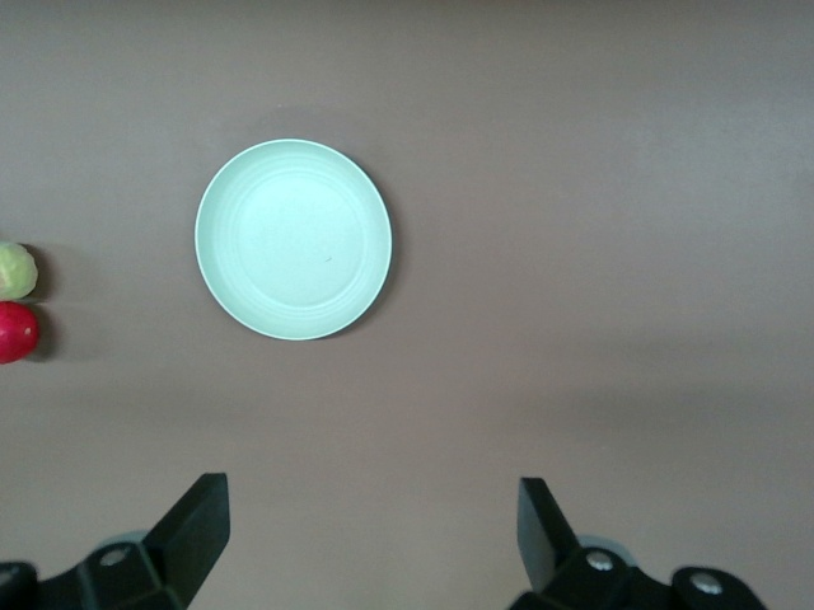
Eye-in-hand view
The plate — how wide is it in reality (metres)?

0.225 meters.

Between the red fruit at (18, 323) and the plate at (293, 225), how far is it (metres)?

0.346 meters.

